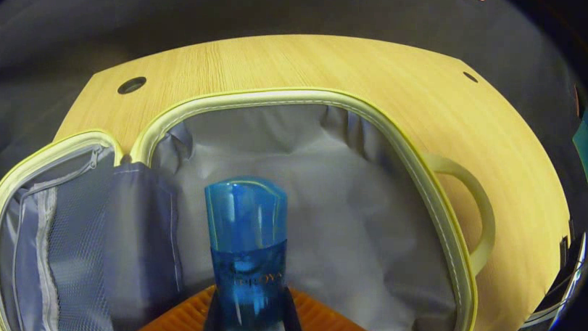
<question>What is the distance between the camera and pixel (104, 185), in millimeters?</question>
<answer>It's 171 millimeters away.</answer>
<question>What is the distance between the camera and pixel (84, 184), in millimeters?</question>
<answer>It's 172 millimeters away.</answer>
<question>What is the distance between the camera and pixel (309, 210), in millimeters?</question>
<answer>It's 210 millimeters away.</answer>
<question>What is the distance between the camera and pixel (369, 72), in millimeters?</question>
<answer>It's 424 millimeters away.</answer>
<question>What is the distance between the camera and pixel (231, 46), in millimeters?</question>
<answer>It's 441 millimeters away.</answer>
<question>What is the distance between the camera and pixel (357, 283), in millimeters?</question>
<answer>It's 171 millimeters away.</answer>
